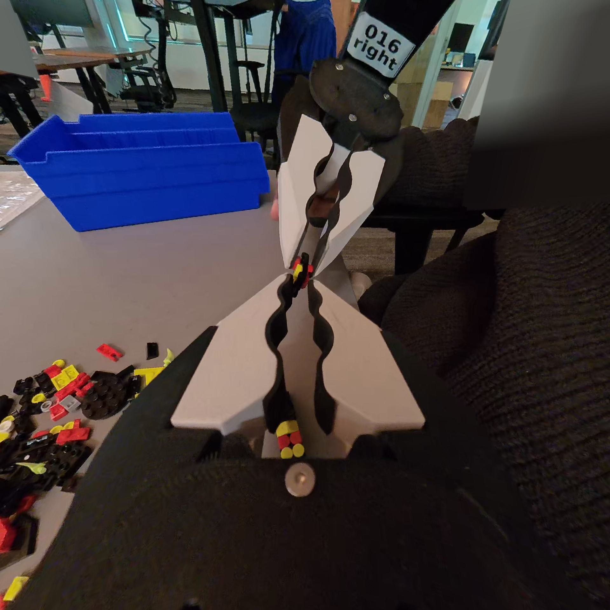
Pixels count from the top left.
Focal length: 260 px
From the lens, the point at column 276, row 237 is about 37.7 centimeters away.
From the lens, the point at column 455, row 62 is about 448.9 centimeters away.
From the lens, the point at column 426, row 427 is about 6.4 centimeters away.
From the lens, the point at column 283, row 36 is about 170.5 centimeters away.
From the lens, the point at column 128, row 373 is about 21.5 centimeters away.
From the lens, the point at column 552, row 421 is about 10.9 centimeters away.
The range from the camera to the point at column 543, row 470 is 10.3 centimeters.
